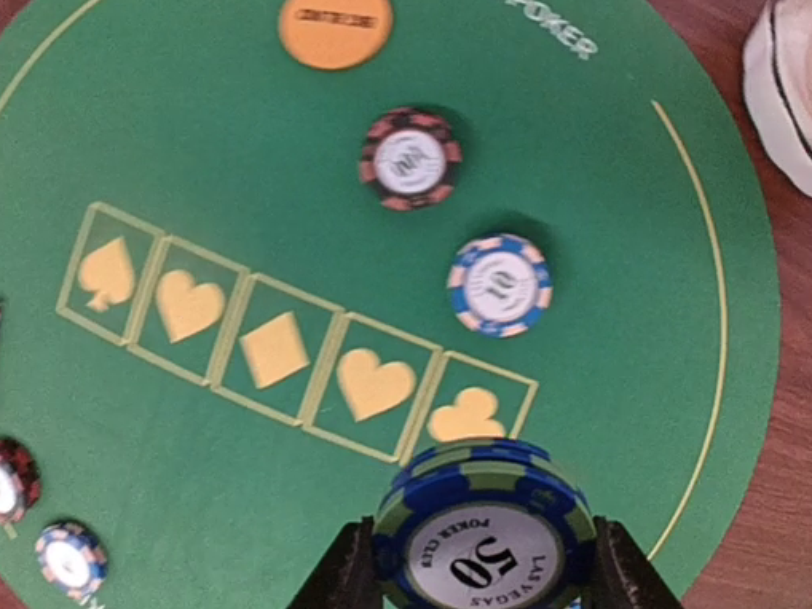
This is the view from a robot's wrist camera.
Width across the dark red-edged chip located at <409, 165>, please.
0.040 metres
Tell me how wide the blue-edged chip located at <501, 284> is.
0.041 metres
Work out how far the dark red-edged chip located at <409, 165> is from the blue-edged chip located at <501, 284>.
0.061 metres
